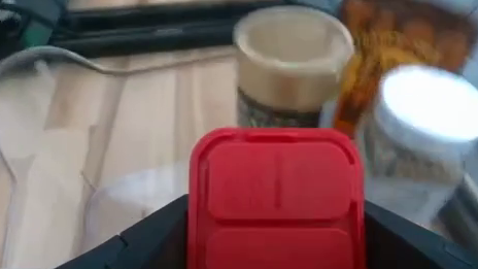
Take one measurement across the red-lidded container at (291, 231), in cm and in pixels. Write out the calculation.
Actual size: about 4.6 cm
Edge pixels: (189, 231), (363, 231)
Size in pixels = 363 - 189 = 174 px
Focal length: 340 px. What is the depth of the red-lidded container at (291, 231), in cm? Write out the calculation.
Depth = focal length * actual size / size in pixels = 340 * 4.6 / 174 = 9.0 cm
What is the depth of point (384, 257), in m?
0.081
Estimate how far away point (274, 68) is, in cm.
15.2
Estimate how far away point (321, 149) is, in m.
0.093
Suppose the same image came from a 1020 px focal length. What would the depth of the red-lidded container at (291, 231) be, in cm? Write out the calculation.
Depth = focal length * actual size / size in pixels = 1020 * 4.6 / 174 = 27.0 cm
